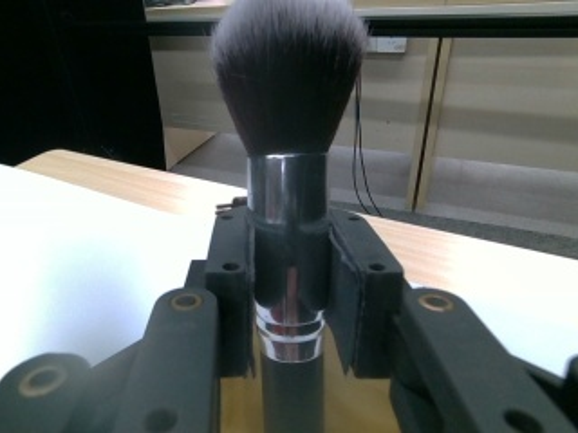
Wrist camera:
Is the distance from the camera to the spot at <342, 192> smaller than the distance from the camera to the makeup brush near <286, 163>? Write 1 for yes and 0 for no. 0
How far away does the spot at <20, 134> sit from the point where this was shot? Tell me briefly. Roughly 111.9 centimetres from the viewpoint.
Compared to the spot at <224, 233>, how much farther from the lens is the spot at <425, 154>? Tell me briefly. I'd say 131.0 centimetres.
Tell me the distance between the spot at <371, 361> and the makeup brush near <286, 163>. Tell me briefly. It's about 4.5 centimetres.
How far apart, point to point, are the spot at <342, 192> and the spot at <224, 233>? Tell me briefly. Close to 151.8 centimetres.
